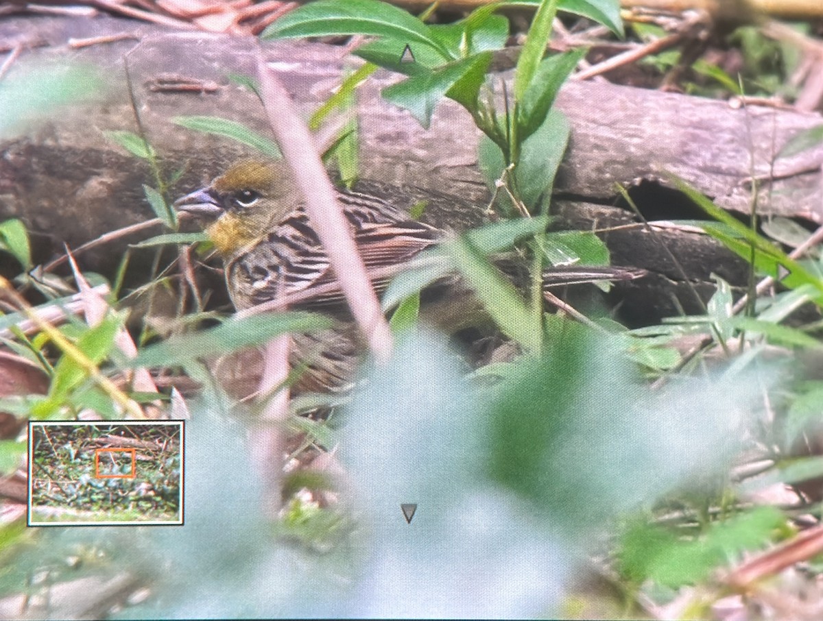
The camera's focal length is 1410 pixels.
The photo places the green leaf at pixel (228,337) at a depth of 34.9 centimetres.
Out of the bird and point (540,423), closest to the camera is point (540,423).
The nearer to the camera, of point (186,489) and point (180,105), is point (186,489).
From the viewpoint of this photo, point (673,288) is 46.4 centimetres away.
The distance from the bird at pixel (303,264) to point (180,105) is 9.1 centimetres.
